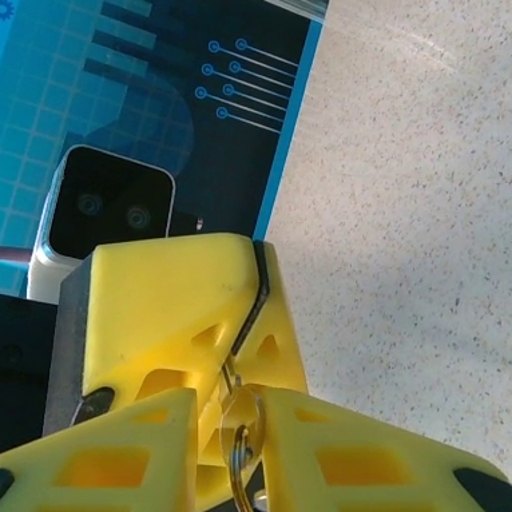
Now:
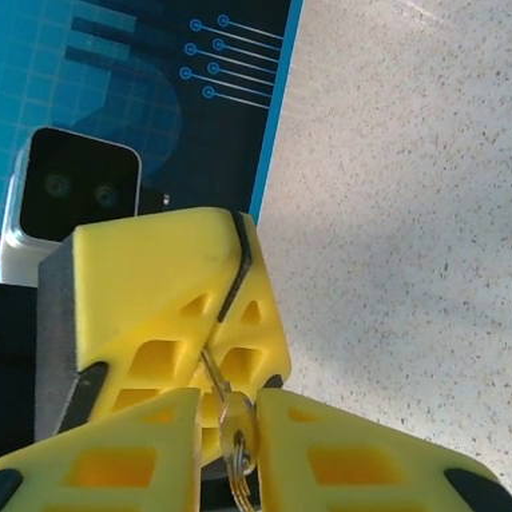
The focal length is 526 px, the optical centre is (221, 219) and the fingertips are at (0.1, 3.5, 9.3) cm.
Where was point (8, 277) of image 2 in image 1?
[35, 293]
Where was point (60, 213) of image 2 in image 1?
[90, 231]
